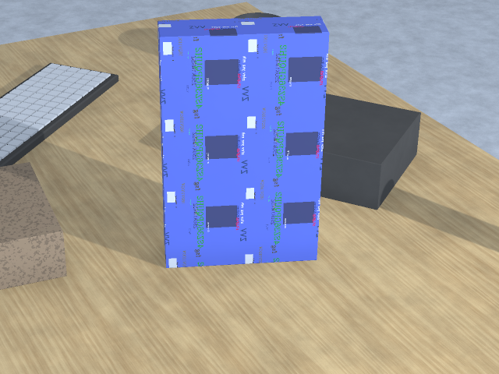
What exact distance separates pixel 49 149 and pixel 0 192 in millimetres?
248

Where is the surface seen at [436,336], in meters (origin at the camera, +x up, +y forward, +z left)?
(-0.165, 1.168, -0.206)

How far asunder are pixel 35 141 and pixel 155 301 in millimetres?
432

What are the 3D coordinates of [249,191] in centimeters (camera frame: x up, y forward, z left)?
(-0.5, 123.7, 0.0)

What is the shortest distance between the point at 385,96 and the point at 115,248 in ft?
2.00

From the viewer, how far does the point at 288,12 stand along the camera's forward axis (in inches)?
169.70

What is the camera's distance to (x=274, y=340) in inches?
45.56

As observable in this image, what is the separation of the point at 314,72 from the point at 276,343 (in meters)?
0.30

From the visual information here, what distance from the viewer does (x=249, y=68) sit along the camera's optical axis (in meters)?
1.16

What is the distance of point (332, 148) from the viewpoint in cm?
140.8

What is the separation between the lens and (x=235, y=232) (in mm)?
1263

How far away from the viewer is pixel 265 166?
122.3 centimetres

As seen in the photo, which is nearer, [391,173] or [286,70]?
[286,70]

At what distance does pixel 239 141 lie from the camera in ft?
3.95

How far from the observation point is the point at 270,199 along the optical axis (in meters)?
1.25

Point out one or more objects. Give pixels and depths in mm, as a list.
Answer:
- keyboard (45,106): 1634 mm

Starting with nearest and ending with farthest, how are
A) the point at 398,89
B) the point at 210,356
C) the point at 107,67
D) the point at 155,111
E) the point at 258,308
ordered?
1. the point at 210,356
2. the point at 258,308
3. the point at 155,111
4. the point at 107,67
5. the point at 398,89

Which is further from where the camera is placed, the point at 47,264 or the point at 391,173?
the point at 391,173
